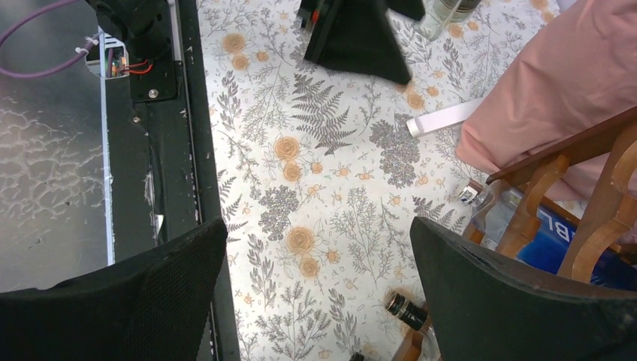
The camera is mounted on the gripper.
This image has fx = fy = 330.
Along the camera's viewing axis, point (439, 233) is 11.9 cm out.
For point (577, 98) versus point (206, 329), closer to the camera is point (577, 98).
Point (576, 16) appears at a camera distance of 29.8 cm.
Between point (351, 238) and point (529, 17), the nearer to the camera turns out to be point (351, 238).
